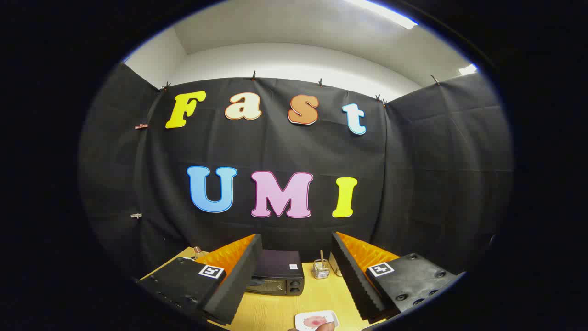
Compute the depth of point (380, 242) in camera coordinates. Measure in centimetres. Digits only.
88
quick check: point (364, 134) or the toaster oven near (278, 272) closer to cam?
toaster oven near (278, 272)
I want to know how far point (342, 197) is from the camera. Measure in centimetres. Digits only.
88
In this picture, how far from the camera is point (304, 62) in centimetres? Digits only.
94
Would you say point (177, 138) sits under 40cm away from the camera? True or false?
false
